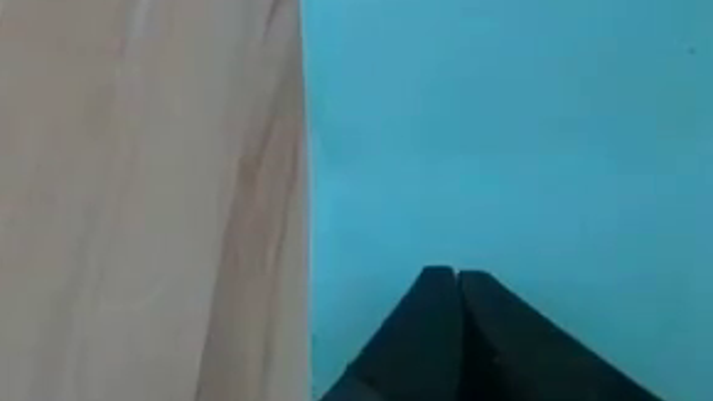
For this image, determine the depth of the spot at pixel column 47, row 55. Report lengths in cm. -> 11.4 centimeters.
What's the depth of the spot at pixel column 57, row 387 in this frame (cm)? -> 9.9 centimeters.
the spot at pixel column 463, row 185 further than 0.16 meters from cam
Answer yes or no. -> No.
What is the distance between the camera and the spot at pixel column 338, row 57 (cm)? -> 10.6 centimeters.
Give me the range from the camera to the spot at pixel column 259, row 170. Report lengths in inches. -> 4.1 inches.
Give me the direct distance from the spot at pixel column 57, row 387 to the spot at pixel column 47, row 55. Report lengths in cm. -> 4.7 centimeters.
